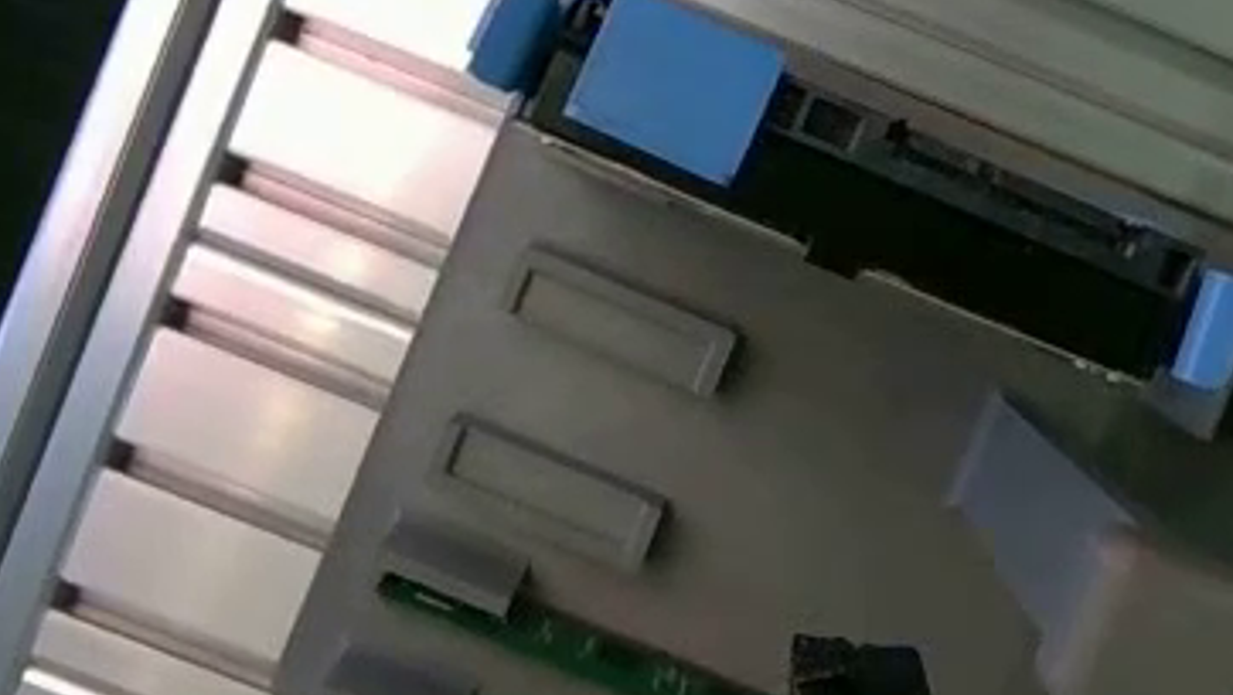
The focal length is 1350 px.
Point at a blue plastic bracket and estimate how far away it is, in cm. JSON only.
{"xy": [676, 83], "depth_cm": 18.6}
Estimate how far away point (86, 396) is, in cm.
34.5
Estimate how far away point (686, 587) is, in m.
0.340
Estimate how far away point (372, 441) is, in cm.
34.0
